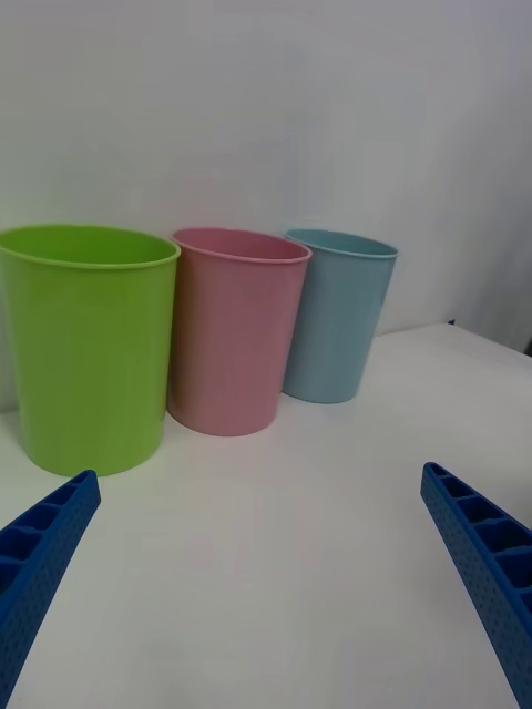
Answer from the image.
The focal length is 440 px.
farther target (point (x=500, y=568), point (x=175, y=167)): point (x=175, y=167)
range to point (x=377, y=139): 70cm
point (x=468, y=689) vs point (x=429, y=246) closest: point (x=468, y=689)
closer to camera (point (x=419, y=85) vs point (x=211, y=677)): point (x=211, y=677)
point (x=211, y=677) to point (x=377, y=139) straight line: 74cm
